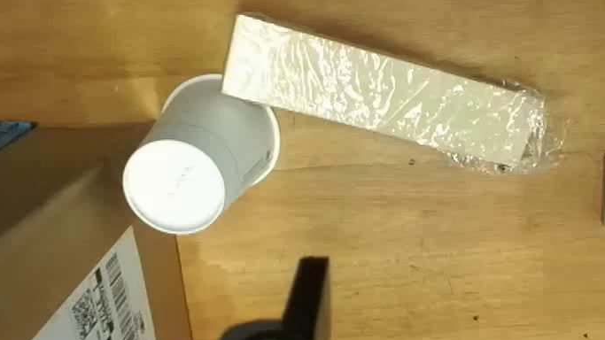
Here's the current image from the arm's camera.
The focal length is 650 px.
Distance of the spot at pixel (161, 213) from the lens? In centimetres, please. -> 42.4 centimetres.
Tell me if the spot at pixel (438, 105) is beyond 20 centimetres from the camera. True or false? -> True.
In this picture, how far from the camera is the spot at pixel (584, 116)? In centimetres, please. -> 44.7 centimetres.
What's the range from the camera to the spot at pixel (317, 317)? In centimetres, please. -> 12.7 centimetres.
